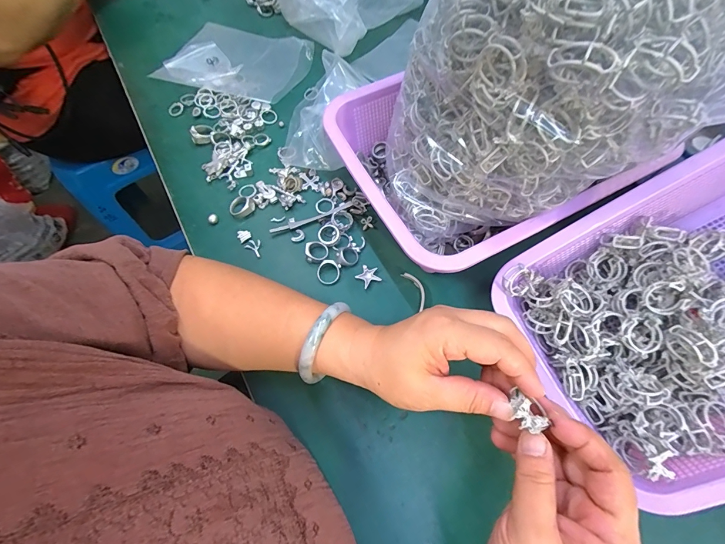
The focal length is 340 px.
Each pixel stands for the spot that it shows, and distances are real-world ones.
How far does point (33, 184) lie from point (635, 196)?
171.7 centimetres

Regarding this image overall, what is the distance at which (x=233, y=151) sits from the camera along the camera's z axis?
0.414 m

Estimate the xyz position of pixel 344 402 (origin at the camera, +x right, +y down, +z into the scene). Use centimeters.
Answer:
(-1.6, 11.5, 30.0)

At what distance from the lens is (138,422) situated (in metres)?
0.178

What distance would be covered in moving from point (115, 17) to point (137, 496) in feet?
2.194

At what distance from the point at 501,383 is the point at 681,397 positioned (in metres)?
0.134

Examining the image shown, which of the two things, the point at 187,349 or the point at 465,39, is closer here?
the point at 465,39

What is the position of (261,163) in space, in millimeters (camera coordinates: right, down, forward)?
(-124, -134, 416)

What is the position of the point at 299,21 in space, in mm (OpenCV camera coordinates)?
(-100, -400, 541)

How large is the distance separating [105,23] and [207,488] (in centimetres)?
65.9

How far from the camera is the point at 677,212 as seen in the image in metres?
0.289

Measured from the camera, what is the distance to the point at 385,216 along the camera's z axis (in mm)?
294

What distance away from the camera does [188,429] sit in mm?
192

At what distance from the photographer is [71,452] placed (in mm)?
149

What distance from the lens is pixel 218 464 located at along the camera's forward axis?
18.8 centimetres

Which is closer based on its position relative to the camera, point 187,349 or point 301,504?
point 301,504

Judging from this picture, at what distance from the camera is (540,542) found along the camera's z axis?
0.572 feet

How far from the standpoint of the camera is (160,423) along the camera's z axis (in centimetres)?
18.4

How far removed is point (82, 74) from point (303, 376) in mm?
723

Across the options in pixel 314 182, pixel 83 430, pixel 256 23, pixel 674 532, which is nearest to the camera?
pixel 83 430

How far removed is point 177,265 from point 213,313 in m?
0.053

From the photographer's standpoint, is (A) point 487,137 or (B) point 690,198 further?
(B) point 690,198

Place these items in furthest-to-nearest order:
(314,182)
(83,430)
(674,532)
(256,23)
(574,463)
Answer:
1. (256,23)
2. (314,182)
3. (674,532)
4. (574,463)
5. (83,430)
